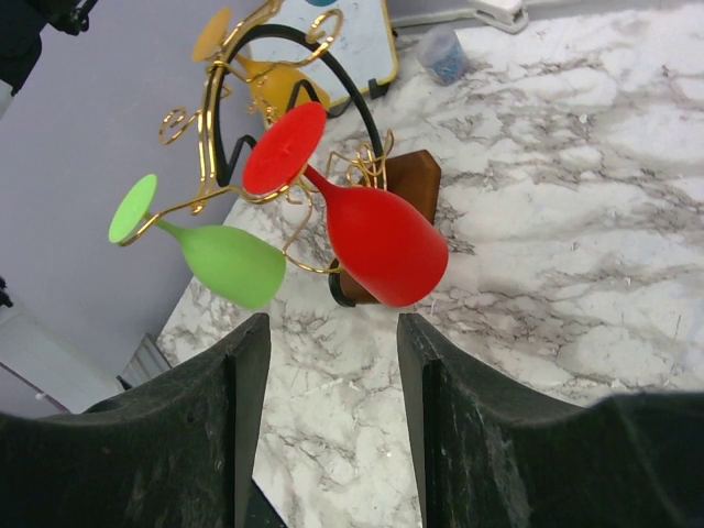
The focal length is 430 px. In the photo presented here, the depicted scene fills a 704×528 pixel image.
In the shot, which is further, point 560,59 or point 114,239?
point 560,59

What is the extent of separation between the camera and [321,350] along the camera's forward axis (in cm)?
56.8

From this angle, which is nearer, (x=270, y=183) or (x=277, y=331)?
(x=270, y=183)

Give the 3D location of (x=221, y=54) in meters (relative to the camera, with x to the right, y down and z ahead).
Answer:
(-0.118, -0.188, 0.383)

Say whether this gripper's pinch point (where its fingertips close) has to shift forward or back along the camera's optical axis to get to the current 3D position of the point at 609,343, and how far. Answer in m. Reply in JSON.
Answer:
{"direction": "forward", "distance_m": 0.216}

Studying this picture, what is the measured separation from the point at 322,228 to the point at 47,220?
465 millimetres

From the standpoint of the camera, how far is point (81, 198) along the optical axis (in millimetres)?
734

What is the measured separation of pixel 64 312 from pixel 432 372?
2.846 ft

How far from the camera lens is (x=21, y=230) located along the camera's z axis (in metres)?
0.693

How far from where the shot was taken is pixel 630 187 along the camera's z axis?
0.406 metres

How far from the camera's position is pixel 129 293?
2.734 ft

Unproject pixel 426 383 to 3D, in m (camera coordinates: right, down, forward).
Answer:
(0.016, 0.027, 0.098)

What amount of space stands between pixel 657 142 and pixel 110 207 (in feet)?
2.647

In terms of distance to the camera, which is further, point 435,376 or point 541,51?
point 541,51

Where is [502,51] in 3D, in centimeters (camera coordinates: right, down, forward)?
(20.0, -29.0, 58.0)

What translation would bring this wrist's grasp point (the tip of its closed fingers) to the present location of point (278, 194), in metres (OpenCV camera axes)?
(-0.040, -0.063, 0.120)

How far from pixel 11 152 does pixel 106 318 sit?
0.324m

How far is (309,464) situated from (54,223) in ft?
1.918

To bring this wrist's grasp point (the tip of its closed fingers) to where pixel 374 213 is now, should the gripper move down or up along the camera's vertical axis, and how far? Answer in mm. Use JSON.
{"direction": "up", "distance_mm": 57}

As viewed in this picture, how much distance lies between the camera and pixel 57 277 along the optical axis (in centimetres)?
74.7

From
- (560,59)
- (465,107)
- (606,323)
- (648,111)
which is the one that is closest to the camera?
(606,323)

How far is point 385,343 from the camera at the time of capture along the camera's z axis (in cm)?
50.9

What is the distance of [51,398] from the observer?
0.531 m

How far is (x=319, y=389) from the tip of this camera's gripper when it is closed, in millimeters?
419

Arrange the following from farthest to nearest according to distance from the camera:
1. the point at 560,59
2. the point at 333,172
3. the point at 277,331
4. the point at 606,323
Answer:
1. the point at 333,172
2. the point at 277,331
3. the point at 560,59
4. the point at 606,323

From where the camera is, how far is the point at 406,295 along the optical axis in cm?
36.4

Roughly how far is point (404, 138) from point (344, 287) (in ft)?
0.800
